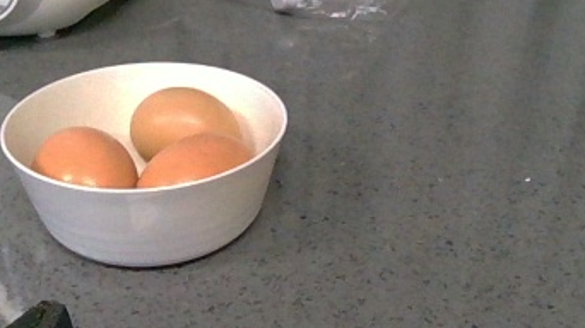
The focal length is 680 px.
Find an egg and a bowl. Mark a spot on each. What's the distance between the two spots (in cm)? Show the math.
Egg: at (81, 154), depth ≈ 26.8 cm
Bowl: at (175, 222), depth ≈ 25.5 cm
Offset across the image ≈ 4.7 cm
Depth offset = 26.8 - 25.5 = 1.3 cm
Straight-line distance = √(offset across the image² + depth offset²) = √(4.7² + 1.3²) = 4.9 cm
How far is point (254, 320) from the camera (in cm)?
25.2
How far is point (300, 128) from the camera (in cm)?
38.5
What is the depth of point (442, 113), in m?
0.408
